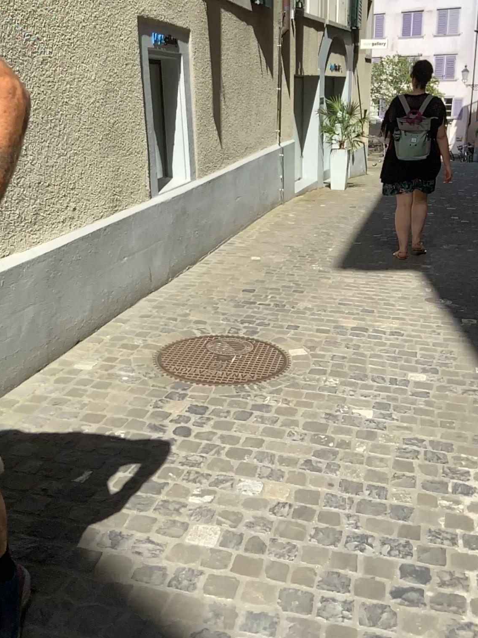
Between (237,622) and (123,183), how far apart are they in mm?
3066

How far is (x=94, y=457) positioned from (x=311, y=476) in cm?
80

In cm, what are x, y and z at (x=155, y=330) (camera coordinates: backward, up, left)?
(-395, -6, 49)

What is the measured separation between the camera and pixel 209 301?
4507mm

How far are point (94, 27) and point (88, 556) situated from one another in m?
2.92

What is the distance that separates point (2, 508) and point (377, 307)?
127 inches

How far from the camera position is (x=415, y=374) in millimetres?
3410

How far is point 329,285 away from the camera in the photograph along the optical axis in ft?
16.1

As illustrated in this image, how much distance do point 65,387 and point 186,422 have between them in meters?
0.66

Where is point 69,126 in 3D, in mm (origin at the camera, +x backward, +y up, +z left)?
(-3572, 1021, 900)

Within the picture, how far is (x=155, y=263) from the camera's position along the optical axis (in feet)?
15.8

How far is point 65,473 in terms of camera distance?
2.46m

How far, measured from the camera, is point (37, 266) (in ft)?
10.6

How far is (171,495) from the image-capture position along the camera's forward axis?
2341 millimetres

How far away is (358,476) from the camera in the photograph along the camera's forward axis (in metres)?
2.49

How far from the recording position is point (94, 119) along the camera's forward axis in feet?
12.6

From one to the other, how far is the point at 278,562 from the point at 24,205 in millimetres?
2113

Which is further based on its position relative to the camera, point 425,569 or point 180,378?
point 180,378

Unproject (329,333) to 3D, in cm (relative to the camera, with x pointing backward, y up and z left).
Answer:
(-395, -8, -53)
